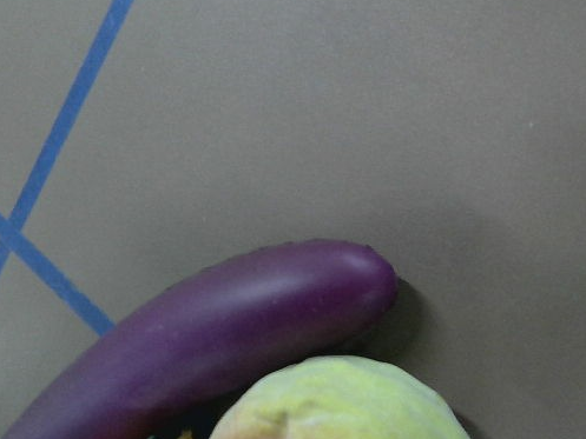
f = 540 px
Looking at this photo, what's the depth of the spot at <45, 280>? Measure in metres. 0.248 m
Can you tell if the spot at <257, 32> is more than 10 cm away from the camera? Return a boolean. True
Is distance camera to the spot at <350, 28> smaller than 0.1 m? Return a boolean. False
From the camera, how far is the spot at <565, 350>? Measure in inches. 6.5 in
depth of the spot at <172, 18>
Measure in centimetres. 22.2 cm
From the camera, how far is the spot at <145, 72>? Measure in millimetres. 227 mm
